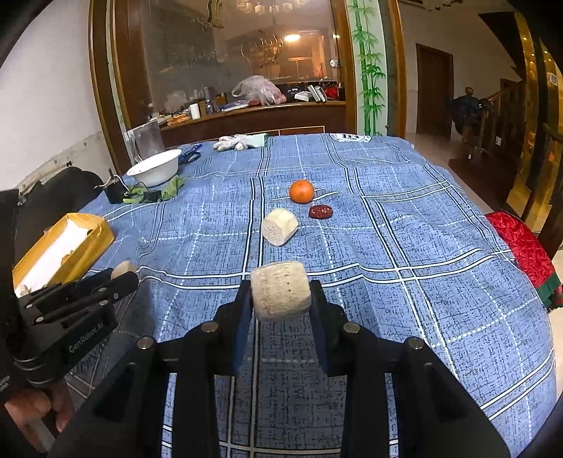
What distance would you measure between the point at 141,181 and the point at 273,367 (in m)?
0.475

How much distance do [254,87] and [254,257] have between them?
922 mm

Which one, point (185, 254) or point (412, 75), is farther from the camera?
point (412, 75)

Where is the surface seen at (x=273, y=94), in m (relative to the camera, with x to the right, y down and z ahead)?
(-0.021, -0.603, 0.816)

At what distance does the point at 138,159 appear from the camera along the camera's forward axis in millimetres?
552

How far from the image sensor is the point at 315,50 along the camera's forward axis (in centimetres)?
76.4

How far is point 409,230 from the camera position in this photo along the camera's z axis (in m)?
0.222

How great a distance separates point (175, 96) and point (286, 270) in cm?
137.1

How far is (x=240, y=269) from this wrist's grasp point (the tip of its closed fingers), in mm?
98

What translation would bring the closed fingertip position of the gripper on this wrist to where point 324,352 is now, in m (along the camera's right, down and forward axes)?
(0.015, 0.006, -0.062)

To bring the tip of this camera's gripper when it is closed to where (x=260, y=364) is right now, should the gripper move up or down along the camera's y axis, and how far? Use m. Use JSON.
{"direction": "down", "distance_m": 0.059}

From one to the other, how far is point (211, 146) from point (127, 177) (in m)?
0.301

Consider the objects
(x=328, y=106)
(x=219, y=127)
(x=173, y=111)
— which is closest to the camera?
(x=328, y=106)

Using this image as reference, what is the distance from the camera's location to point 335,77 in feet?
2.707

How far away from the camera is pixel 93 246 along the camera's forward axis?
248mm

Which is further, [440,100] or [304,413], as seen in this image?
[440,100]

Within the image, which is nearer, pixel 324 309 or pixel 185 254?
pixel 324 309

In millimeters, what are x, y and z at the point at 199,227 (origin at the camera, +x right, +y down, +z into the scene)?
(-108, -7, 281)

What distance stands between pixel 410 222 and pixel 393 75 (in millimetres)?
944

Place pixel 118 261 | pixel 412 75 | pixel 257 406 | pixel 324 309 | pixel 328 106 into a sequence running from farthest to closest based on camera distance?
1. pixel 412 75
2. pixel 328 106
3. pixel 118 261
4. pixel 257 406
5. pixel 324 309

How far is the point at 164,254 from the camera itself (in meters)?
0.249

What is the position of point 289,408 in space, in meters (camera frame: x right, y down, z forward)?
(0.007, 0.115, 0.108)

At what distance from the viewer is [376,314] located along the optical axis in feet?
0.508

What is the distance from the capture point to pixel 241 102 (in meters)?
0.927

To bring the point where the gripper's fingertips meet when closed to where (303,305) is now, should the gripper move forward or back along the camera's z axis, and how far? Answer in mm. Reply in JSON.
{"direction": "back", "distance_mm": 26}

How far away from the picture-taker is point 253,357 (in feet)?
0.466

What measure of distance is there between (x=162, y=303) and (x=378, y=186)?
344 millimetres
